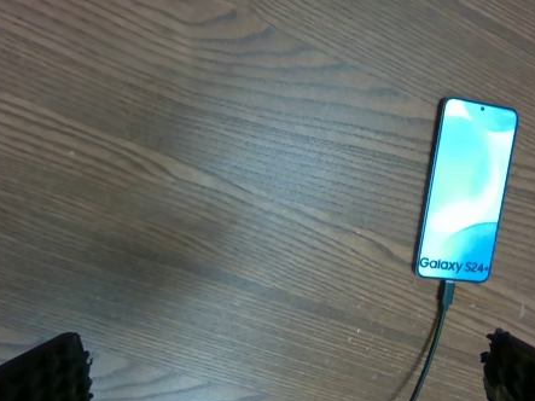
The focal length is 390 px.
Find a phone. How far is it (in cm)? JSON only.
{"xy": [477, 125], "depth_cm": 33.7}
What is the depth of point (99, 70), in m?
0.281
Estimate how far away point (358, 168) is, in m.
0.329
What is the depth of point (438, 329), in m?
0.357
